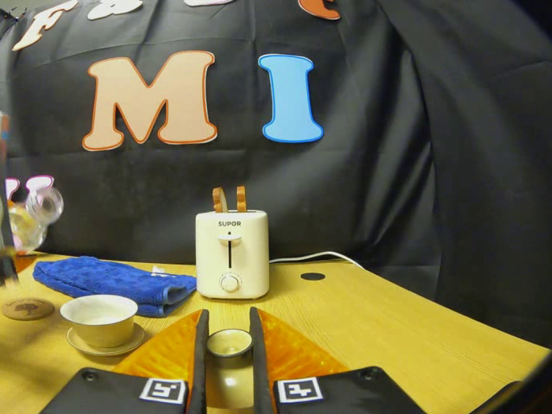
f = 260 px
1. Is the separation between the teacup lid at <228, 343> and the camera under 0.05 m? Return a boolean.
False
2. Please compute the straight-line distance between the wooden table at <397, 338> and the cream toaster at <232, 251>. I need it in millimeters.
Approx. 307 mm.
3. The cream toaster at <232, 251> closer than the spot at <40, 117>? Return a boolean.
True
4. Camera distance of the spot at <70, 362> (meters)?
Approx. 0.163 m.
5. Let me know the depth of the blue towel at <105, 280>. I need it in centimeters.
Approx. 38.9 cm.
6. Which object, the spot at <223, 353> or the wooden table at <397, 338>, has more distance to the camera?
The wooden table at <397, 338>.
